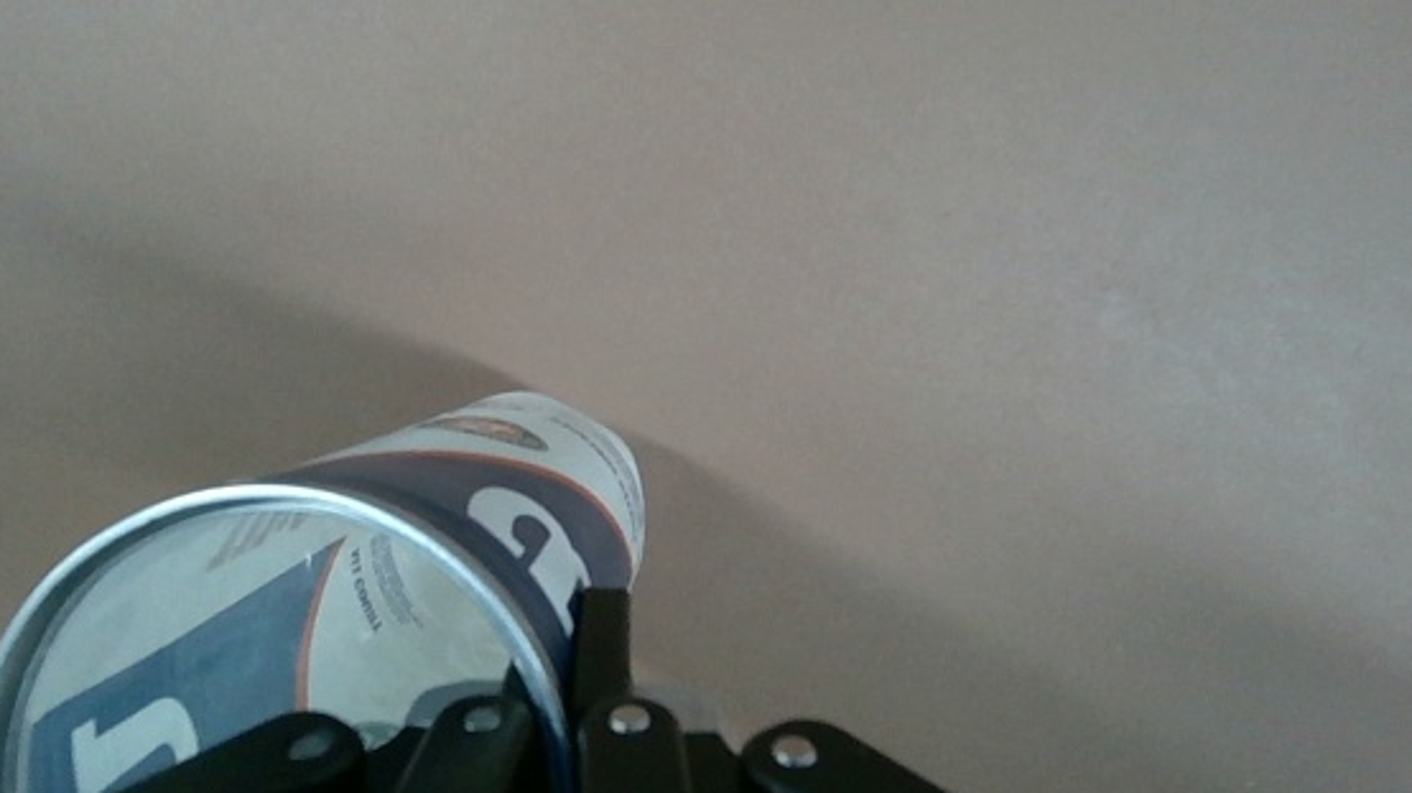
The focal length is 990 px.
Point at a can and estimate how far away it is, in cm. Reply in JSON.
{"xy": [370, 582], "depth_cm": 21.3}
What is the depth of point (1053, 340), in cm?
35.2
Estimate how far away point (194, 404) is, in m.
0.367
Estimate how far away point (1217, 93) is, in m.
0.344
